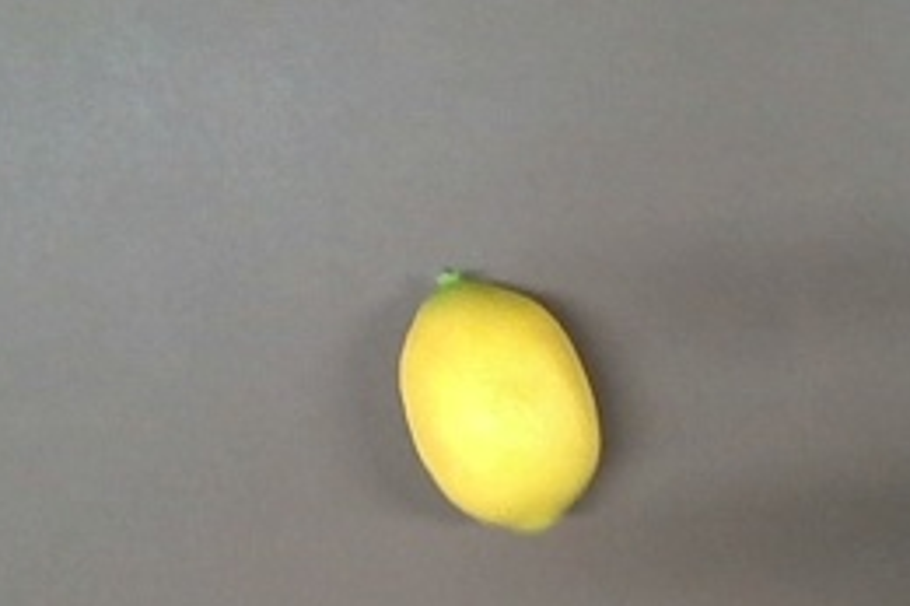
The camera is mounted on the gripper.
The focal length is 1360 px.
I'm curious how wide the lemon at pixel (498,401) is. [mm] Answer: Around 71mm
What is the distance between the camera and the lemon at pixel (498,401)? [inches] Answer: Around 17.5in
